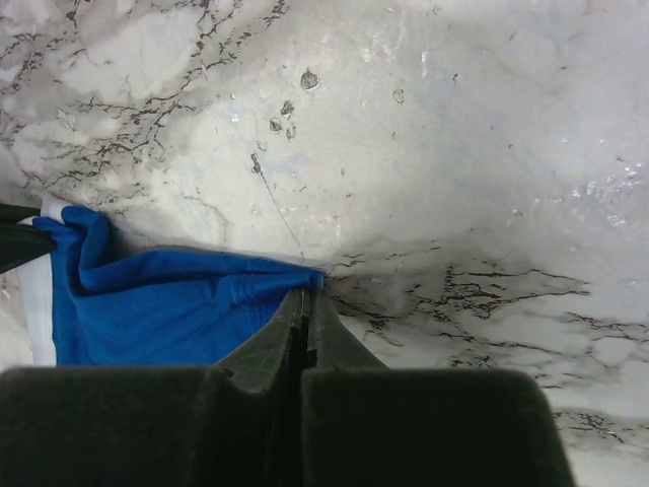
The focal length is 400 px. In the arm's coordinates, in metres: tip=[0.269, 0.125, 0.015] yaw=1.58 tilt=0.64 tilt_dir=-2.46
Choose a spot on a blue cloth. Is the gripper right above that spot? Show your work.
Blue cloth: at (160, 306)
Where the gripper would land: (316, 294)
Offset right in the image ≈ -0.081 m
Offset up in the image ≈ -0.023 m
Image right, in the arm's axes = (cos(yaw), sin(yaw)) = (cos(1.58), sin(1.58)) = (-0.009, 1.000)
Image up, in the arm's axes = (-sin(yaw), cos(yaw)) = (-1.000, -0.009)
Move = offset right * image right + offset up * image up = -0.081 * (-0.009, 1.000) + (-0.023) * (-1.000, -0.009) = (0.024, -0.081) m
Goal = tip + move = (0.269, 0.125) + (0.024, -0.081) = (0.293, 0.044) m
Distance to move = sqrt(0.024^2 + (-0.081)^2) = 0.084 m
Lined up (within 0.02 m)? 0.084 >= 0.02, so no
